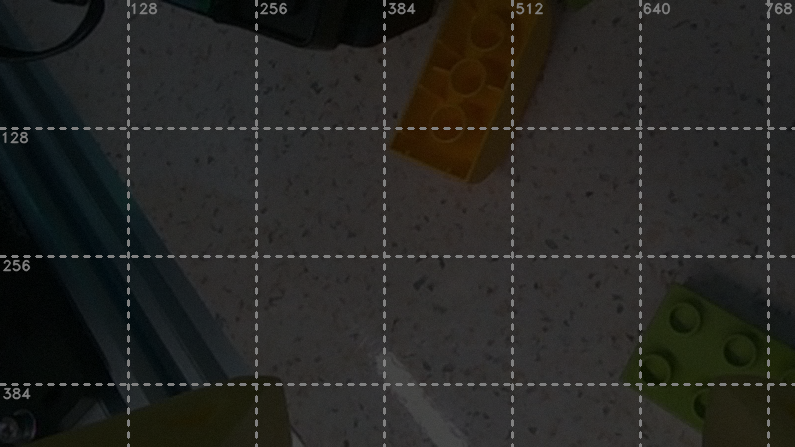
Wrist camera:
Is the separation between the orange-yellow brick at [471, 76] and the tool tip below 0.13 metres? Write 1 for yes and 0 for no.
0
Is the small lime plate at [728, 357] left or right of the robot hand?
right
